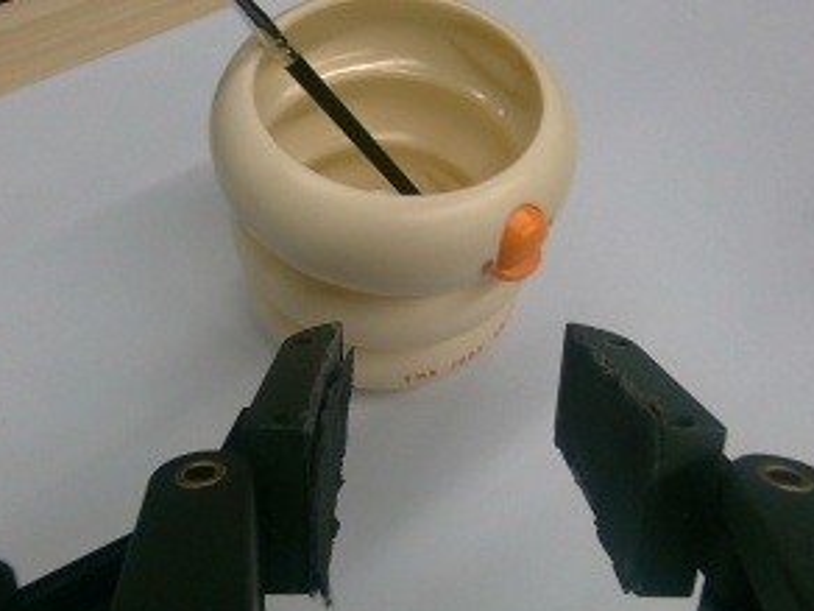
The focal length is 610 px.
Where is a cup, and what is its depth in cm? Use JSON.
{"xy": [408, 266], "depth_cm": 14.9}
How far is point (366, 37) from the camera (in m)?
0.190
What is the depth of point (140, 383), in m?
0.222
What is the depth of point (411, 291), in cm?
15.6
